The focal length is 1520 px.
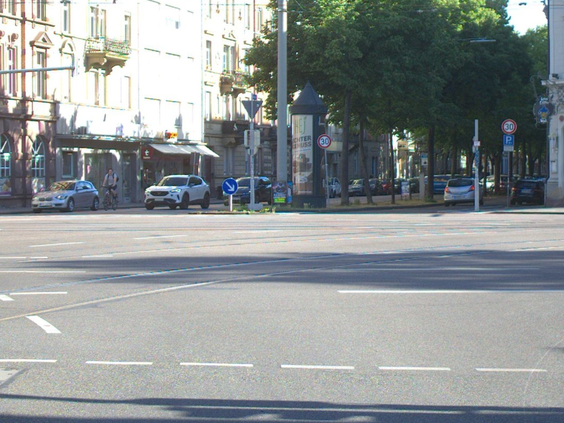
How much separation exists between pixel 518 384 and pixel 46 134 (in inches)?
2563

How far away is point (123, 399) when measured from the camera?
9440mm

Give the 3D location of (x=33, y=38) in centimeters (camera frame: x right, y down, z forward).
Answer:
(-1200, -827, 7305)

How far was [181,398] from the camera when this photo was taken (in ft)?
30.7

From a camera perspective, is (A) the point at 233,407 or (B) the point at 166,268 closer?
(A) the point at 233,407

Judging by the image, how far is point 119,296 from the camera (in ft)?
53.2

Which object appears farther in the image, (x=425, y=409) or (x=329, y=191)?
(x=329, y=191)

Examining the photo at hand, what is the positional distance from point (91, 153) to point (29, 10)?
9454 millimetres

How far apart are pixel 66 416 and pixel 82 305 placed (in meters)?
6.65

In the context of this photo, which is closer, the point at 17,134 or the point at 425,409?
the point at 425,409

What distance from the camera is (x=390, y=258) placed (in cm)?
2250

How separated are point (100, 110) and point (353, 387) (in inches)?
2787

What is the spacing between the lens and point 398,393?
390 inches

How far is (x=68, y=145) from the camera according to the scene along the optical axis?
7642 cm

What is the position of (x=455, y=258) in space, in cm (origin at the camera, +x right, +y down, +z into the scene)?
(259, 69, 2270)

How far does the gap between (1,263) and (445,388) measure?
12560 millimetres

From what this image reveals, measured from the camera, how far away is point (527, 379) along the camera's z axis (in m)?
10.6

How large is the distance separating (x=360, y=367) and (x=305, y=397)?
60.1 inches

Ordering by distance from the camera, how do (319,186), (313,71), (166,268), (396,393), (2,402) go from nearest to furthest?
(2,402), (396,393), (166,268), (319,186), (313,71)

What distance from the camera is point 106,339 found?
40.6ft

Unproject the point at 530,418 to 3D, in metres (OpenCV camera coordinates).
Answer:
(1.47, 1.21, 8.97)

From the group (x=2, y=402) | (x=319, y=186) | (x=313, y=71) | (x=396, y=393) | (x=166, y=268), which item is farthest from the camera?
(x=313, y=71)

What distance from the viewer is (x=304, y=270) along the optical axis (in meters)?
19.9
